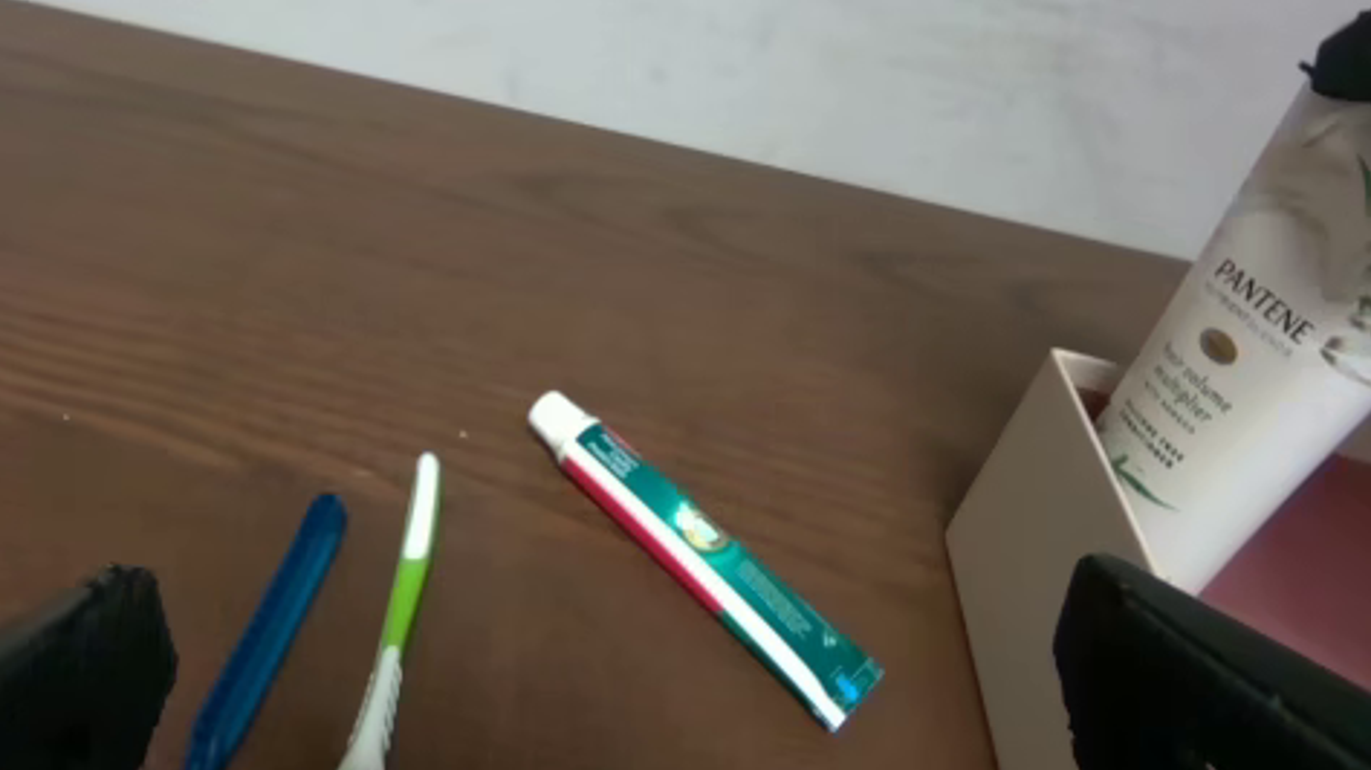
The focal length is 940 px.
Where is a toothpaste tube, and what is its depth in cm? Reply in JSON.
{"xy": [811, 655], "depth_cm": 28.6}
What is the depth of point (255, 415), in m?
0.337
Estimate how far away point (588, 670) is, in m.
0.278
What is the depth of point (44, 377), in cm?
33.2
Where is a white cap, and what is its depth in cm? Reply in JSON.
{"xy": [562, 421], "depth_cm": 34.0}
